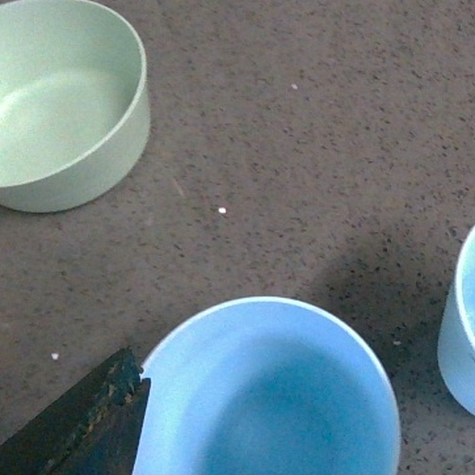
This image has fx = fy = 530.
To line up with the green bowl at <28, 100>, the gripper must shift left.
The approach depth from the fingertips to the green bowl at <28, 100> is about 8.7 in.
